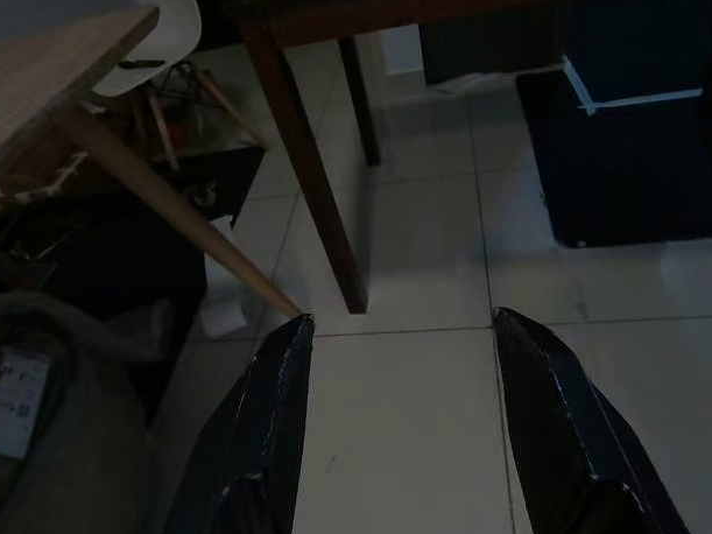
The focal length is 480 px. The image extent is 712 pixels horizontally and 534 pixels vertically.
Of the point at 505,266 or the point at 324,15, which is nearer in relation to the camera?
the point at 324,15

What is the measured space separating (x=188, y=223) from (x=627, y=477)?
29.40 inches

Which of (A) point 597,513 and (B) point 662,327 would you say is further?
(B) point 662,327

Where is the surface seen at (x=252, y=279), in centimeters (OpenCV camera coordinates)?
(-19.3, 2.2, 88.6)

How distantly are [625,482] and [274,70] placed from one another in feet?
2.263

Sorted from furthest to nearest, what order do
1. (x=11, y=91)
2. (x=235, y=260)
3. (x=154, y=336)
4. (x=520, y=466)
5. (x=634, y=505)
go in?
(x=154, y=336)
(x=235, y=260)
(x=11, y=91)
(x=520, y=466)
(x=634, y=505)

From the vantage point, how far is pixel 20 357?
628mm

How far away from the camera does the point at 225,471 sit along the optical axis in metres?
0.067

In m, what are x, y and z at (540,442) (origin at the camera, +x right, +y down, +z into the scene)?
(0.033, 0.031, 0.083)

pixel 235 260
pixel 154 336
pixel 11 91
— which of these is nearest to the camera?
pixel 11 91

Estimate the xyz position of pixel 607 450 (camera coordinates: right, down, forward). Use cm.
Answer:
(3.7, 2.7, 6.9)

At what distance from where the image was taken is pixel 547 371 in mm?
82

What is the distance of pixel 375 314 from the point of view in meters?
1.056

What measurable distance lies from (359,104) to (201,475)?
132.4cm

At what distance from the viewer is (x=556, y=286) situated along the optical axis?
0.990m

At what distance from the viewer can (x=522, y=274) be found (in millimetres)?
1029

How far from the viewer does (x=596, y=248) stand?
1027mm

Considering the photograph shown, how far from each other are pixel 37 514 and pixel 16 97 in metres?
0.493

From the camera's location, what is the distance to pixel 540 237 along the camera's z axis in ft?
3.571

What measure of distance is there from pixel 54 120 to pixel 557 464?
55.3 cm

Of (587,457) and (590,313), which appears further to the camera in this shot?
(590,313)

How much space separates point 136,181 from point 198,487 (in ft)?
2.238

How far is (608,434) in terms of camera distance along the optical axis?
7.1 cm
